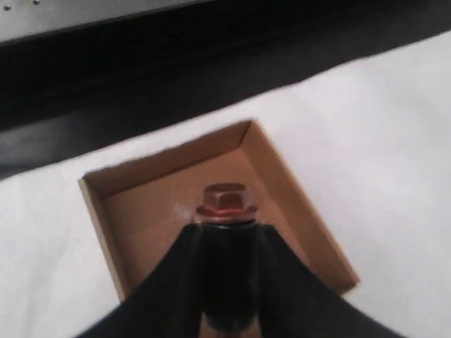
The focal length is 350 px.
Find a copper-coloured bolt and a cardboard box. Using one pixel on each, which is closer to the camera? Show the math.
Copper-coloured bolt: at (227, 204), depth ≈ 10.5 cm
Cardboard box: at (141, 200), depth ≈ 27.8 cm
Compare the depths: 10.5 < 27.8
Closer: copper-coloured bolt
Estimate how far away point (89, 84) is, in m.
0.329
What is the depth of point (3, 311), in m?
0.238
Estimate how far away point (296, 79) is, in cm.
35.8
